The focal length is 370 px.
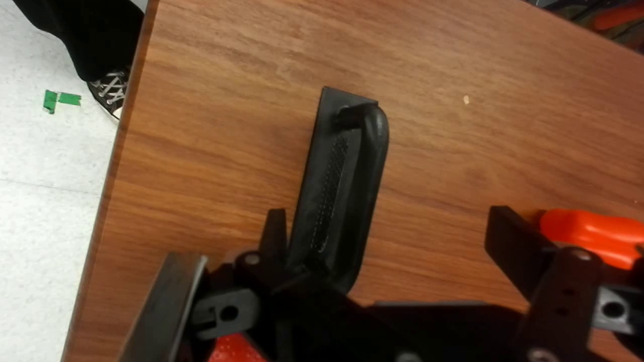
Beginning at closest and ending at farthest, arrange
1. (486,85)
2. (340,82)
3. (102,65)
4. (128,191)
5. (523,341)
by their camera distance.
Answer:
(523,341) → (128,191) → (340,82) → (486,85) → (102,65)

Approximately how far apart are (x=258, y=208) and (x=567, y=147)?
0.218 meters

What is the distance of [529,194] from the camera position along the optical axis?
255 millimetres

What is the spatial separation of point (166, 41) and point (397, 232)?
0.555ft

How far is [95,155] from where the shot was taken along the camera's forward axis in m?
0.841

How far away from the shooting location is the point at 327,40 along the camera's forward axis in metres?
0.208

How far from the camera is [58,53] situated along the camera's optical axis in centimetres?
80.5

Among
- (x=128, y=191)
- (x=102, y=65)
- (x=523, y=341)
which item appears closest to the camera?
(x=523, y=341)

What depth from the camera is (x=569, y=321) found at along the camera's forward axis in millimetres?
81

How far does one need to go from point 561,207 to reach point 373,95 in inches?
6.39

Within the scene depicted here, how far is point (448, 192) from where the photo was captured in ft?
0.783

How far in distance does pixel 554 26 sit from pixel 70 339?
34.3cm

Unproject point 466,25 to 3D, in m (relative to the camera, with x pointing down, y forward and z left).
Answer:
(-0.097, 0.229, -0.090)

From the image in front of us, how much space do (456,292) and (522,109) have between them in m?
0.130

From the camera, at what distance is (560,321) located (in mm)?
81

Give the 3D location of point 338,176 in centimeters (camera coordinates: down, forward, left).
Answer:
(-0.3, 21.2, -1.0)

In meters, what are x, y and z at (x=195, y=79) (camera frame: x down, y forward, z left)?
(-0.053, 0.193, 0.065)

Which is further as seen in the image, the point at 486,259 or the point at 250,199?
the point at 486,259

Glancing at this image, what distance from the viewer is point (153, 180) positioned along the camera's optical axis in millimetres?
192

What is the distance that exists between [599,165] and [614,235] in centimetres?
6.1

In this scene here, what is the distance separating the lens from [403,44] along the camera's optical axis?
0.722 feet

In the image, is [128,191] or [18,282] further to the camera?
[18,282]

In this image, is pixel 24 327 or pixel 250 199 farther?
pixel 24 327
